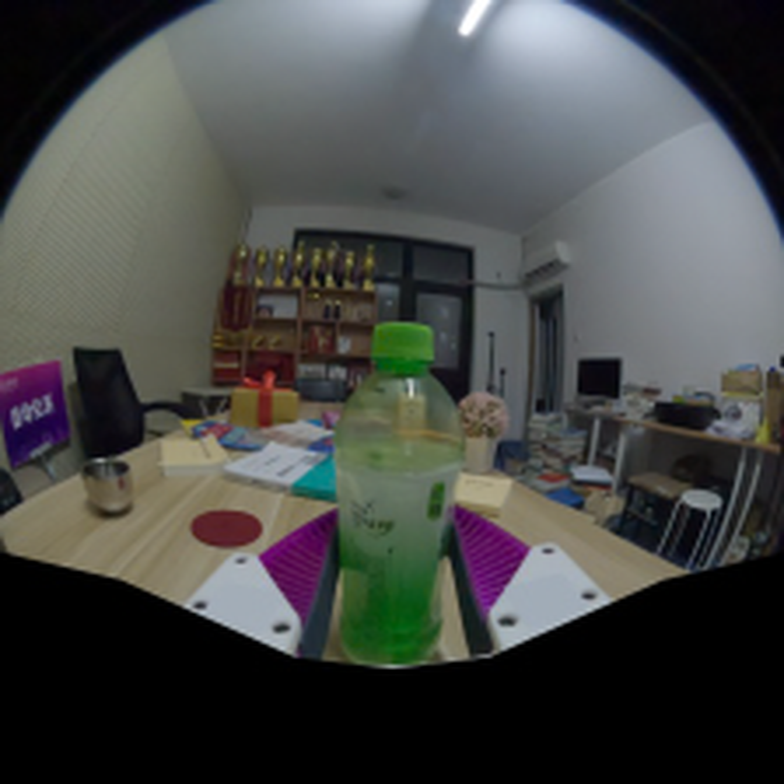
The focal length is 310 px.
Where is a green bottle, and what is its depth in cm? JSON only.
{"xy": [397, 491], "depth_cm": 10.0}
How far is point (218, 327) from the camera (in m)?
2.905
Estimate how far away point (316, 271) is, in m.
3.128
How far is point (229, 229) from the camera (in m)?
2.657
